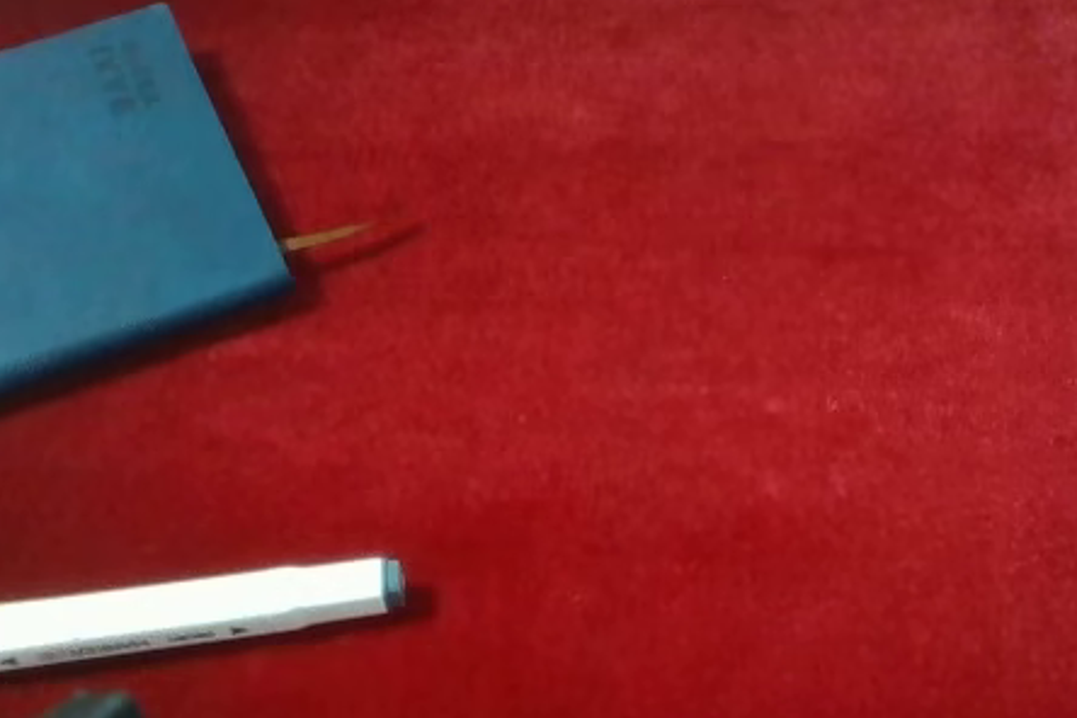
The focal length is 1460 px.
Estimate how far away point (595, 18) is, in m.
0.602
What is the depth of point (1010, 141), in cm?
54.7
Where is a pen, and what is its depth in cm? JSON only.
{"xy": [3, 636], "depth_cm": 40.1}
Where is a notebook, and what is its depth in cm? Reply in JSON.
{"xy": [73, 212], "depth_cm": 50.5}
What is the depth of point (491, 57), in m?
0.587
